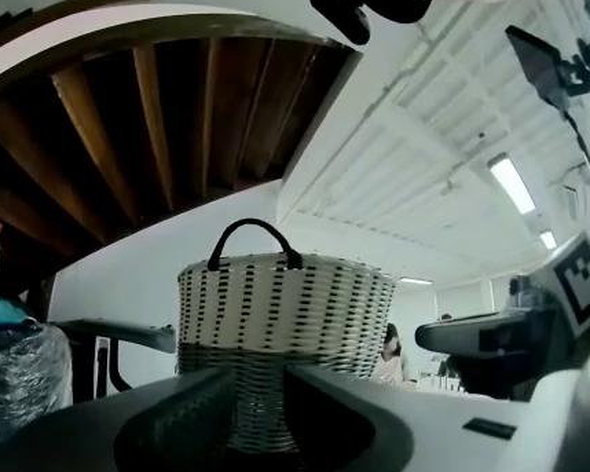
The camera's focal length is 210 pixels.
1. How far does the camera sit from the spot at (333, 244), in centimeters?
333.2
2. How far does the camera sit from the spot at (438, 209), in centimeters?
255.4
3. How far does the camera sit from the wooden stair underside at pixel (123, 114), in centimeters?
65.7
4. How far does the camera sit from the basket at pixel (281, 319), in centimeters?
24.9
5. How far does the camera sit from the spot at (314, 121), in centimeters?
141.9
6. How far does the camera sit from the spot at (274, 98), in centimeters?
116.3
